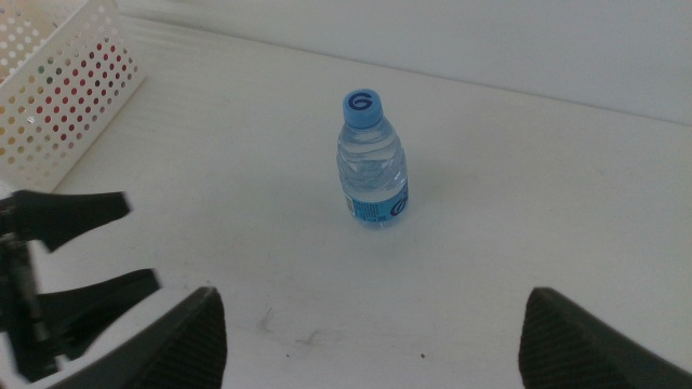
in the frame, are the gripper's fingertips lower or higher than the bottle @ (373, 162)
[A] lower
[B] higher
A
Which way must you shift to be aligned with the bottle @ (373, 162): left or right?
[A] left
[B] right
B
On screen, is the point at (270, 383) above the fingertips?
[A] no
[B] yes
A
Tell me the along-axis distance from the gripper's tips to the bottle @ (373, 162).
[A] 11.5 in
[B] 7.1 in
A
